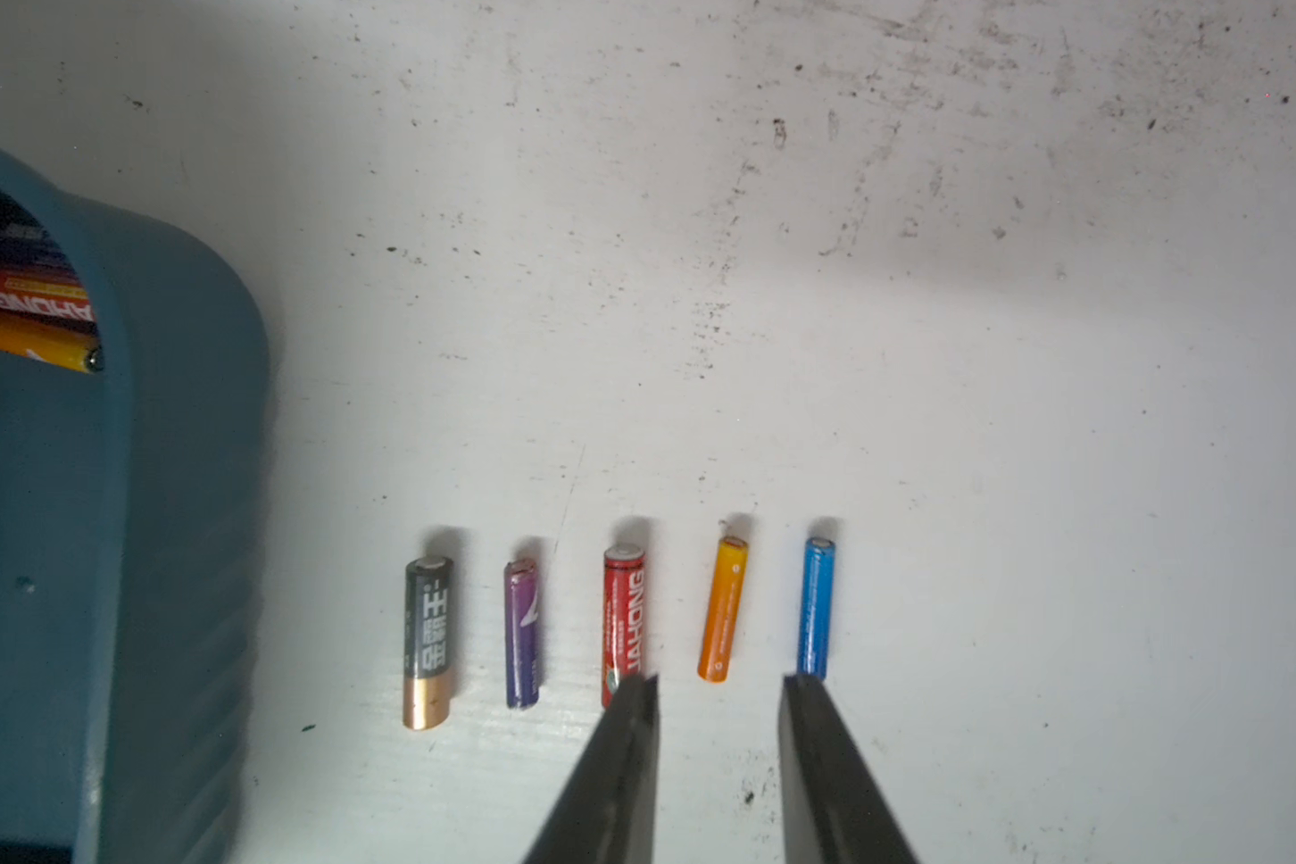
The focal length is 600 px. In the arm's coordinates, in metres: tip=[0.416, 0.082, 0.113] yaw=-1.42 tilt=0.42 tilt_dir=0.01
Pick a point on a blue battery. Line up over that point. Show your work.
Blue battery: pixel (819, 549)
Where the gripper would land: (689, 510)
Gap right in the picture ≈ 0.043 m
Gap up in the picture ≈ -0.011 m
Picture right, in the arm's axes = (cos(yaw), sin(yaw)) = (cos(-1.42), sin(-1.42)) = (0.150, -0.989)
Picture up, in the arm's axes = (-sin(yaw), cos(yaw)) = (0.989, 0.150)
Move = gap right · picture right + gap up · picture up = 0.043 · (0.150, -0.989) + (-0.011) · (0.989, 0.150) = (-0.004, -0.044) m
Goal = tip + move = (0.416, 0.082) + (-0.004, -0.044) = (0.412, 0.038) m
Length of the move = √((-0.004)² + (-0.044)²) = 0.044 m
Already lined up (within 0.02 m)? 0.044 ≥ 0.02, so no
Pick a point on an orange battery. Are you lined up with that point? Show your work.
Orange battery: pixel (730, 556)
Where the gripper would land: (689, 510)
Gap right in the picture ≈ 0.013 m
Gap up in the picture ≈ -0.011 m
Picture right, in the arm's axes = (cos(yaw), sin(yaw)) = (cos(-1.42), sin(-1.42)) = (0.150, -0.989)
Picture up, in the arm's axes = (-sin(yaw), cos(yaw)) = (0.989, 0.150)
Move = gap right · picture right + gap up · picture up = 0.013 · (0.150, -0.989) + (-0.011) · (0.989, 0.150) = (-0.009, -0.015) m
Goal = tip + move = (0.416, 0.082) + (-0.009, -0.015) = (0.407, 0.067) m
Length of the move = √((-0.009)² + (-0.015)²) = 0.017 m
Lined up (within 0.02 m)? 0.017 < 0.02, so yes
